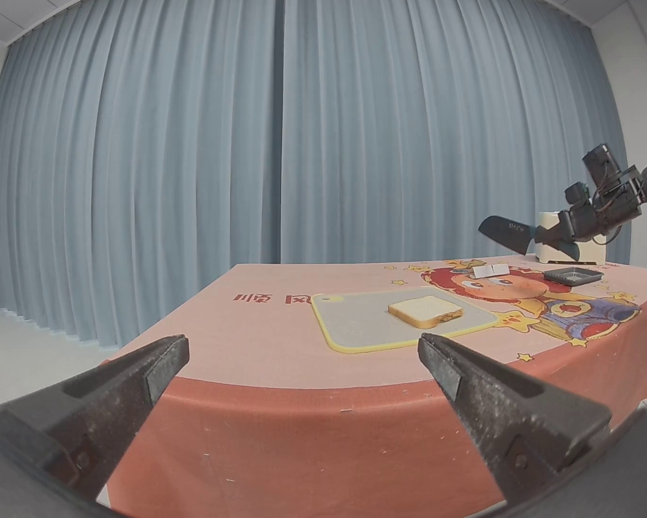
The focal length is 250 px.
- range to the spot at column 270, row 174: 1.16m
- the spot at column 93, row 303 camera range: 1.21m
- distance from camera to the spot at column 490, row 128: 1.20m
